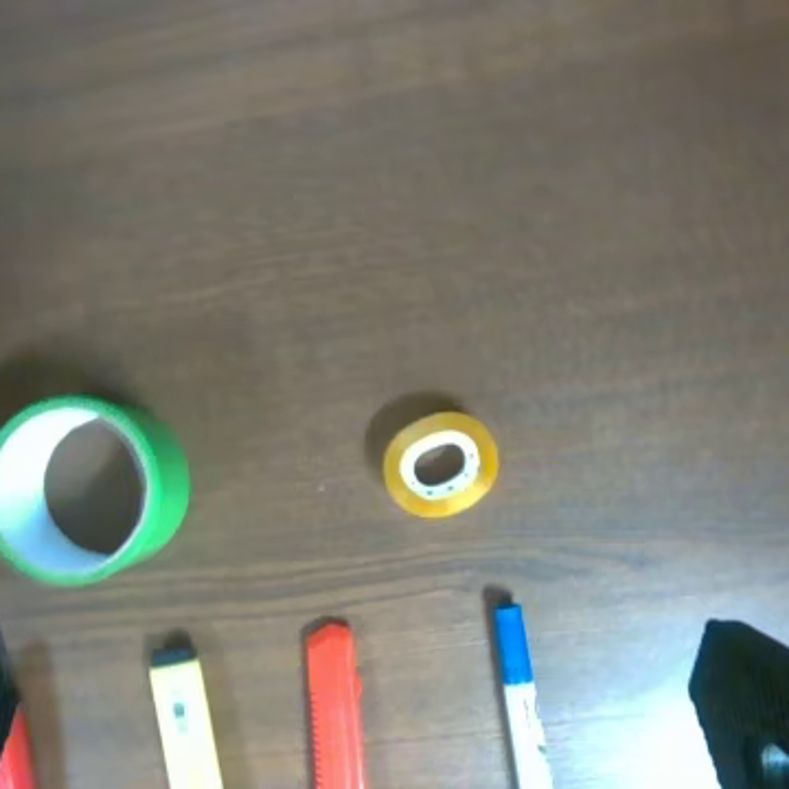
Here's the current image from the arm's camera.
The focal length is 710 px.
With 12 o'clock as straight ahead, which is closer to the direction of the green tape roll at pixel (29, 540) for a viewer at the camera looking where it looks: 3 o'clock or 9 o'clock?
9 o'clock
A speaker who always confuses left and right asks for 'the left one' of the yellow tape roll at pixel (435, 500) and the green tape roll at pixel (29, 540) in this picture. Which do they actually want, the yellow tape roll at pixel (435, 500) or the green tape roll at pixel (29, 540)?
the yellow tape roll
